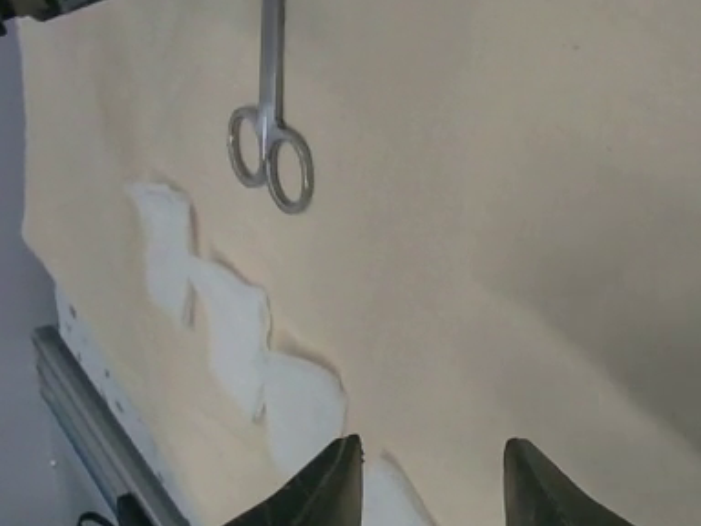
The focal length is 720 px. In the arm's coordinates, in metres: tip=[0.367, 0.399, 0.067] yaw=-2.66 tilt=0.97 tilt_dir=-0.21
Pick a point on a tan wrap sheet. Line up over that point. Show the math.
Tan wrap sheet: pixel (665, 179)
Where the gripper would land: (578, 399)
Error right in the image: about 0.021 m
Error up in the image: about 0.055 m
Image right, in the arm's axes = (cos(yaw), sin(yaw)) = (cos(-2.66), sin(-2.66)) = (-0.886, -0.463)
Image up, in the arm's axes = (-sin(yaw), cos(yaw)) = (0.463, -0.886)
Move = error right * image right + error up * image up = 0.021 * (-0.886, -0.463) + 0.055 * (0.463, -0.886) = (0.007, -0.058) m
Goal = tip + move = (0.367, 0.399) + (0.007, -0.058) = (0.374, 0.341) m
Distance to move = sqrt(0.007^2 + (-0.058)^2) = 0.058 m
Lined up to begin with (within 0.02 m)? 0.058 >= 0.02, so no
